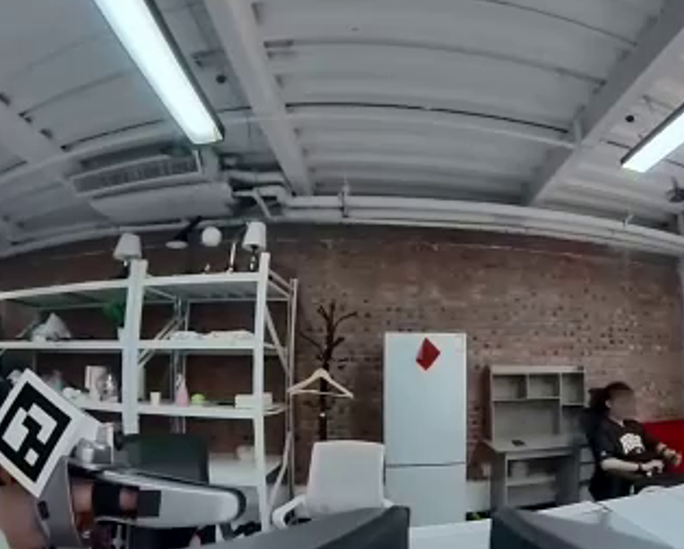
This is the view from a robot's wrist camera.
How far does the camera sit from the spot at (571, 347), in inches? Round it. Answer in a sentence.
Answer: Seen from the camera, the spot at (571, 347) lies at a depth of 94 inches.
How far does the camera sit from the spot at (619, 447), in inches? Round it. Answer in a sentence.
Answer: Seen from the camera, the spot at (619, 447) lies at a depth of 55 inches.
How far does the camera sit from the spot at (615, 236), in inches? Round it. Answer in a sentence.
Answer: Seen from the camera, the spot at (615, 236) lies at a depth of 94 inches.
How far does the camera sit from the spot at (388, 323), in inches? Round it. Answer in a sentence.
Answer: Seen from the camera, the spot at (388, 323) lies at a depth of 107 inches.
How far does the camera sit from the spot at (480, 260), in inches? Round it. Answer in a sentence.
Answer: Seen from the camera, the spot at (480, 260) lies at a depth of 108 inches.
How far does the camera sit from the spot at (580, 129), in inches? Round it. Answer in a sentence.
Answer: Seen from the camera, the spot at (580, 129) lies at a depth of 69 inches.
